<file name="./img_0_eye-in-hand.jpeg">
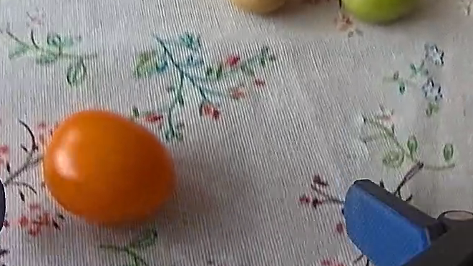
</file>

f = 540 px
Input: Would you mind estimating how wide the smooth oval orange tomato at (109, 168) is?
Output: 1.6 inches.
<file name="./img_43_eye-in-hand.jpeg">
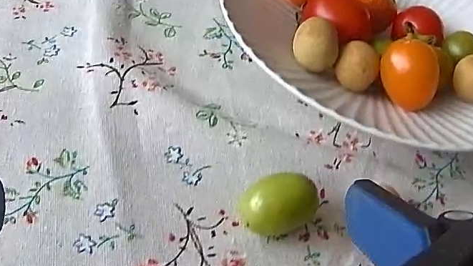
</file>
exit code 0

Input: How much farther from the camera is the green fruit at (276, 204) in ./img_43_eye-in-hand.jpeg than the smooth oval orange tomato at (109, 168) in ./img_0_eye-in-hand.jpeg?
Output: 3.0 inches.
